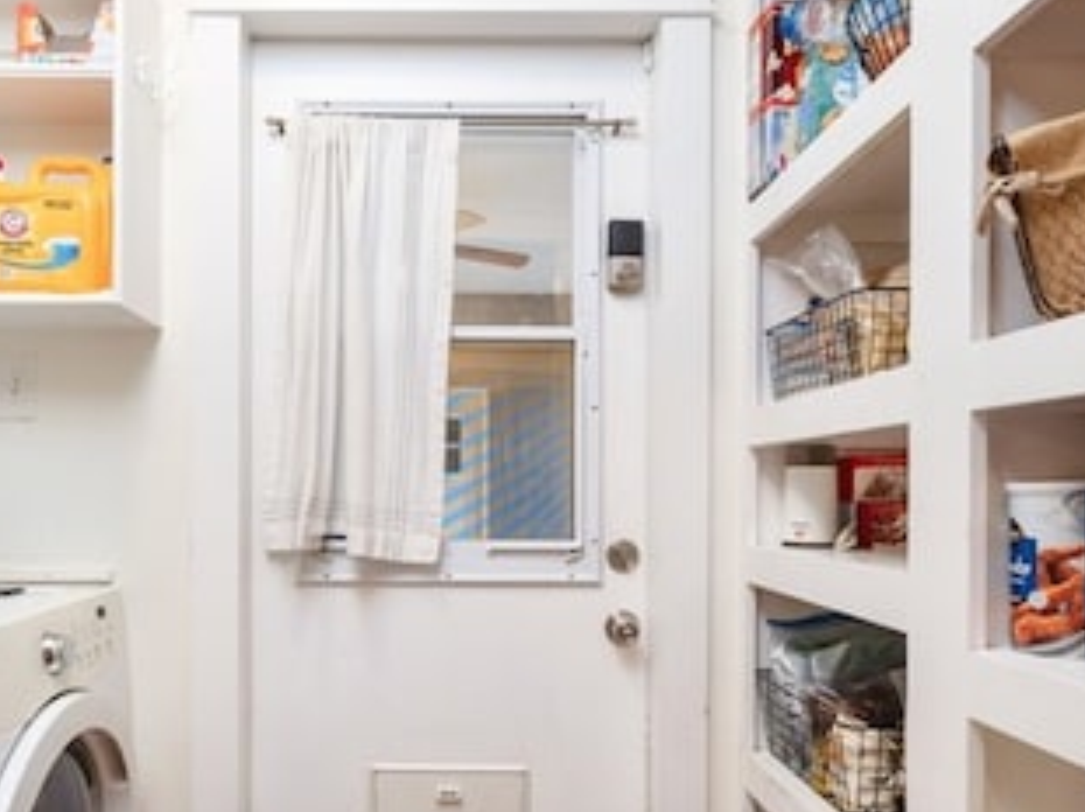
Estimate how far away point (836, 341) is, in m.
1.197
